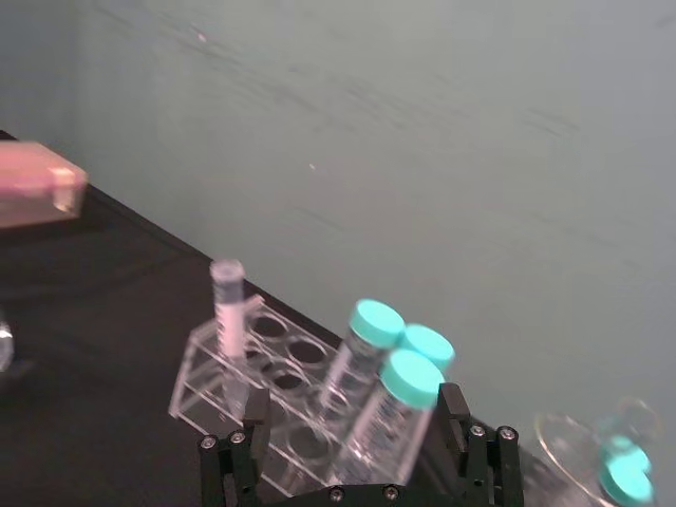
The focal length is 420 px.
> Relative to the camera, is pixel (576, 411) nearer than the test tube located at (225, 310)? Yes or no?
No.
